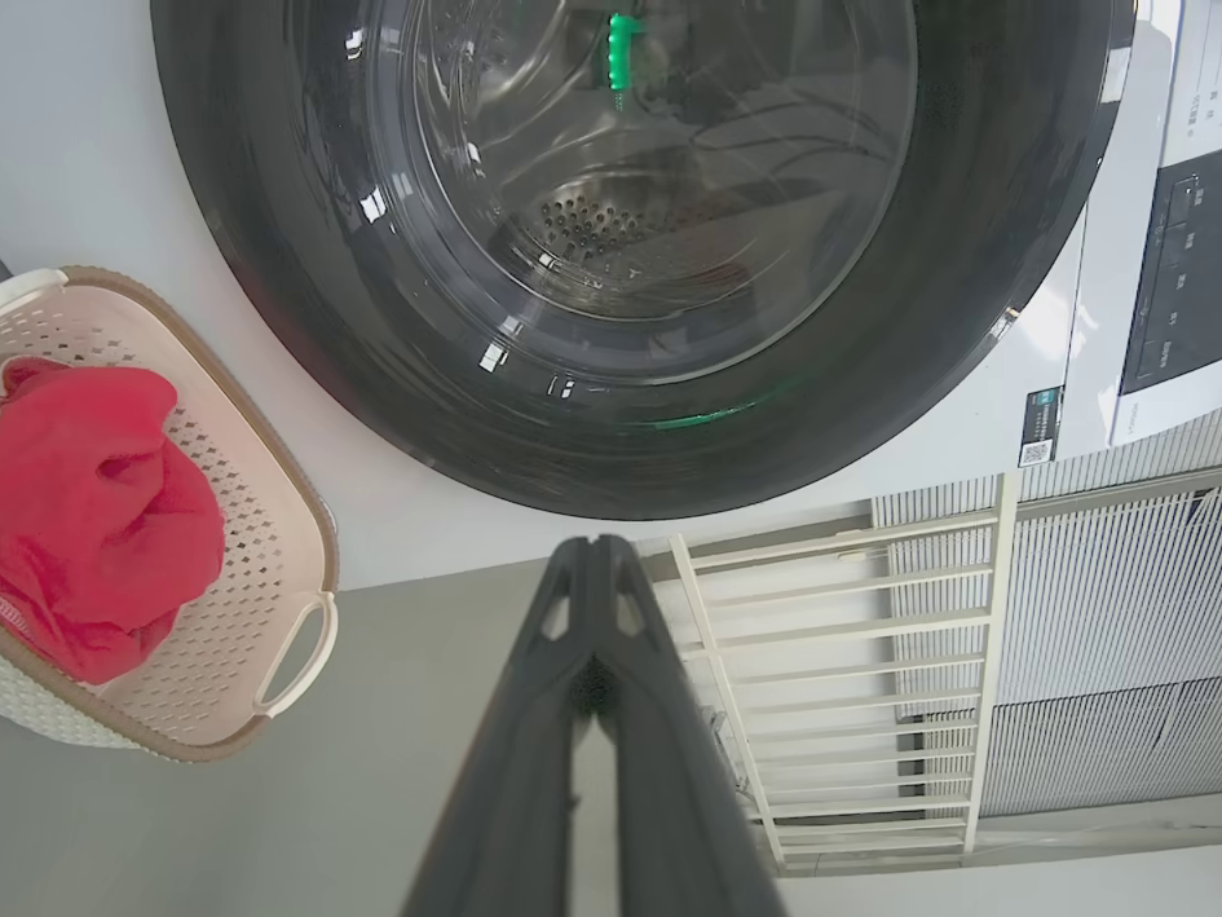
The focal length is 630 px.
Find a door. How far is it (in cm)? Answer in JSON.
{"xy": [282, 259], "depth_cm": 38.2}
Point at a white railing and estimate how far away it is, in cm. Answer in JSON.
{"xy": [850, 671], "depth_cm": 187.0}
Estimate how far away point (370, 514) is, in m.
0.545
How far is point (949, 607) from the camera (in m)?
1.719
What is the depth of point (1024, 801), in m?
2.298
